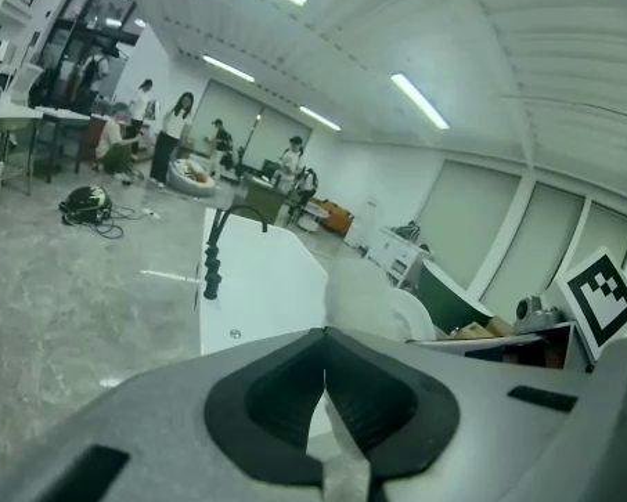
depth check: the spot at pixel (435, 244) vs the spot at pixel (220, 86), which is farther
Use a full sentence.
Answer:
Between the spot at pixel (435, 244) and the spot at pixel (220, 86), the greater distance from the camera belongs to the spot at pixel (220, 86).
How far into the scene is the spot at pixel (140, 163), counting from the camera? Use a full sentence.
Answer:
The photo places the spot at pixel (140, 163) at a depth of 3.34 m.
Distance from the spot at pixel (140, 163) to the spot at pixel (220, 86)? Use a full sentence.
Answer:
The segment joining the spot at pixel (220, 86) and the spot at pixel (140, 163) has a length of 3.13 m.
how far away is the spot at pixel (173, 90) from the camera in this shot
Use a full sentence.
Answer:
The z-distance from the camera to the spot at pixel (173, 90) is 3.95 m.
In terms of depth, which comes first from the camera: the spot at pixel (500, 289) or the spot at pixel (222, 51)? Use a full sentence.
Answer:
The nearer to the camera, of the spot at pixel (500, 289) and the spot at pixel (222, 51), is the spot at pixel (500, 289).
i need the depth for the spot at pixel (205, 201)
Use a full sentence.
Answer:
Relative to the camera, the spot at pixel (205, 201) sits at a depth of 3.19 m.
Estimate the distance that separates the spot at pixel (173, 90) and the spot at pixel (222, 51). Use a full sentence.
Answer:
The spot at pixel (173, 90) and the spot at pixel (222, 51) are 1.96 m apart.
